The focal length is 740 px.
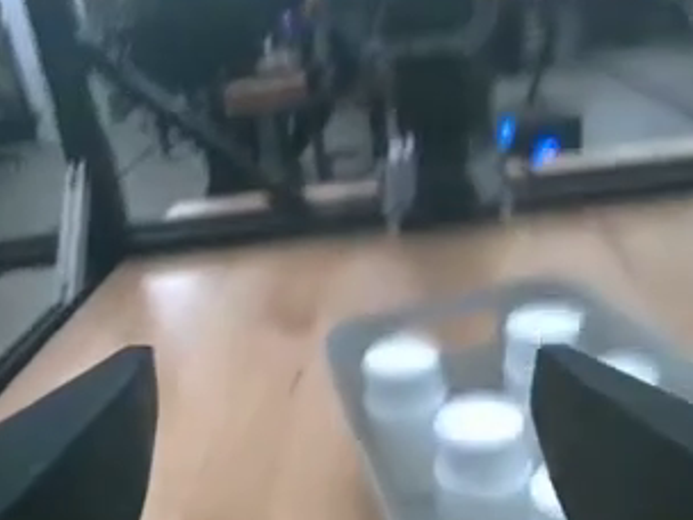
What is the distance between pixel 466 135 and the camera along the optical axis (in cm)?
72.2

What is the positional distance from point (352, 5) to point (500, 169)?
250mm

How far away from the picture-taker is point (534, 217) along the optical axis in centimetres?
74.0

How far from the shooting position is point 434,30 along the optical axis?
574 millimetres

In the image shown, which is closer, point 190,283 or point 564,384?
point 564,384

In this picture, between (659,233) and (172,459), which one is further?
(659,233)

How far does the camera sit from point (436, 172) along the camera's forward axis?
73.5 centimetres

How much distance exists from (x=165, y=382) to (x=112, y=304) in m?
0.189

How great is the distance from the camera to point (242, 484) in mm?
400

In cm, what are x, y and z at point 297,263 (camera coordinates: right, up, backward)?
(-4.9, -0.3, -71.9)

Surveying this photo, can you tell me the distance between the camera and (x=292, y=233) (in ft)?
2.562

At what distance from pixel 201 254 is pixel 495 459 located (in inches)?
21.47

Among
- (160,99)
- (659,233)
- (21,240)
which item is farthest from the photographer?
(21,240)

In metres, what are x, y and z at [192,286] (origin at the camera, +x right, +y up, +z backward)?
(-0.148, -0.025, -0.699)

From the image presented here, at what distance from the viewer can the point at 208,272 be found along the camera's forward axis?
728 mm

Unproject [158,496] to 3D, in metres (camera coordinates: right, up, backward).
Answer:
(-0.104, -0.130, -0.398)

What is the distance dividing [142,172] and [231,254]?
146mm

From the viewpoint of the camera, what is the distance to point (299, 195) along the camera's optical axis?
786 millimetres

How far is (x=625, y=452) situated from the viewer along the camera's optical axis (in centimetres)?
8.6

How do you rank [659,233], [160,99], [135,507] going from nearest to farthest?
[135,507]
[659,233]
[160,99]

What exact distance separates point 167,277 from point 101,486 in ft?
2.210

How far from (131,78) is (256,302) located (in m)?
0.270

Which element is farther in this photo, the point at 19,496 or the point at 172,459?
the point at 172,459
